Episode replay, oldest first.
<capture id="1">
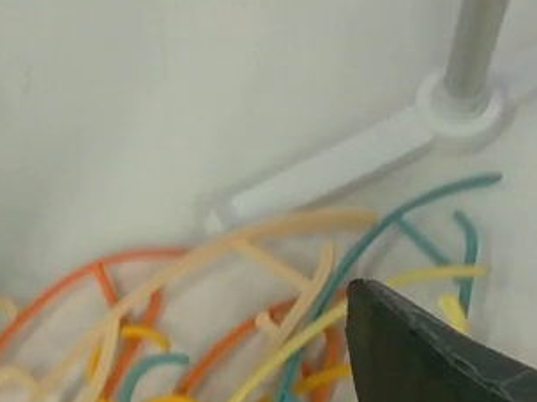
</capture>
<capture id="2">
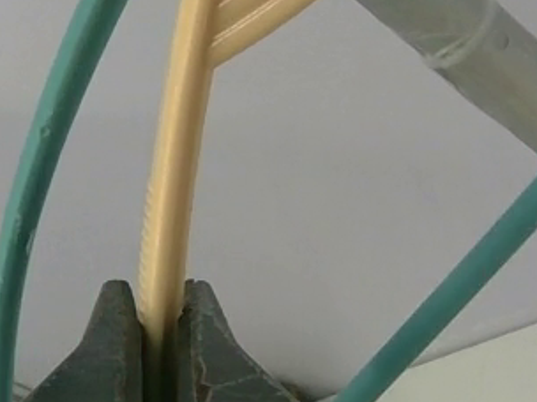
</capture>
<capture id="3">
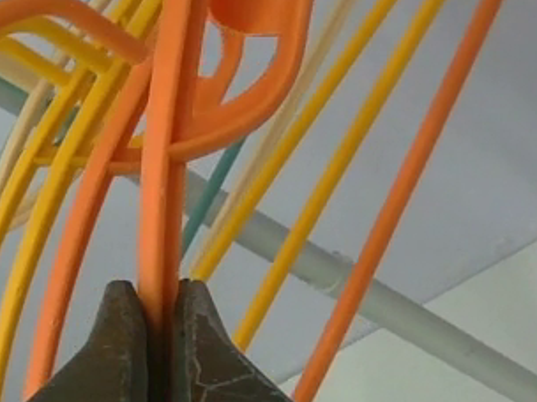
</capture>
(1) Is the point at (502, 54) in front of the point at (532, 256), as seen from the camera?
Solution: yes
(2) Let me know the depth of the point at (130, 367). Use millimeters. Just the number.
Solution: 96
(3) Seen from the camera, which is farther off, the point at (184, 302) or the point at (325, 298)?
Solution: point at (325, 298)
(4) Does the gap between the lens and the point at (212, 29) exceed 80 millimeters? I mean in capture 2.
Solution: yes
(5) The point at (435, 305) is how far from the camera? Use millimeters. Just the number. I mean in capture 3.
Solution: 750
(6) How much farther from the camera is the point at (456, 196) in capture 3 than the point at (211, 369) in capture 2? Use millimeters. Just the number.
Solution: 566
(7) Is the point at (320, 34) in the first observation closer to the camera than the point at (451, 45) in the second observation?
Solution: no
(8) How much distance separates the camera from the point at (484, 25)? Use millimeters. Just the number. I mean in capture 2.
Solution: 194
